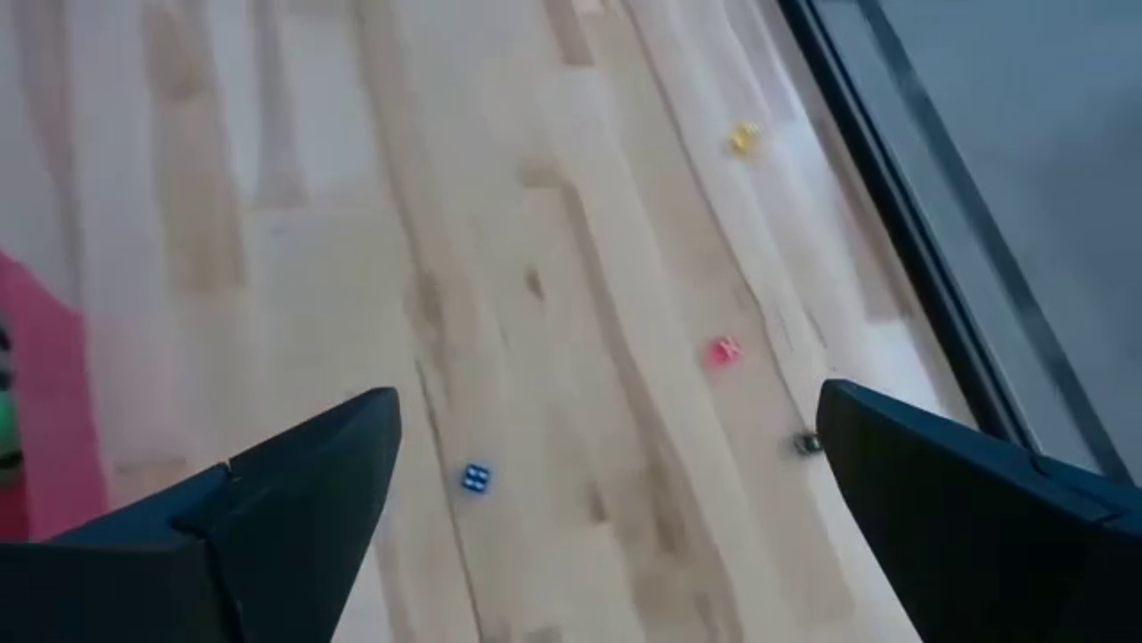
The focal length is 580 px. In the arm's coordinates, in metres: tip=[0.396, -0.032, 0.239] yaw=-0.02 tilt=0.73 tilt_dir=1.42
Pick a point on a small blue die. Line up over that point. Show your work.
Small blue die: pixel (477, 475)
Spot straight below the gripper: (538, 499)
Error right in the picture ~ -0.035 m
Error up in the picture ~ 0.012 m
Picture right, in the arm's axes = (cos(yaw), sin(yaw)) = (cos(-0.02), sin(-0.02)) = (1.000, -0.020)
Picture up, in the arm's axes = (-sin(yaw), cos(yaw)) = (0.020, 1.000)
Move = error right * picture right + error up * picture up = -0.035 * (1.000, -0.020) + 0.012 * (0.020, 1.000) = (-0.035, 0.013) m
Goal = tip + move = (0.396, -0.032) + (-0.035, 0.013) = (0.361, -0.019) m
Length of the move = sqrt((-0.035)**2 + 0.013**2) = 0.037 m
Already lined up (within 0.02 m)? 0.037 >= 0.02, so no
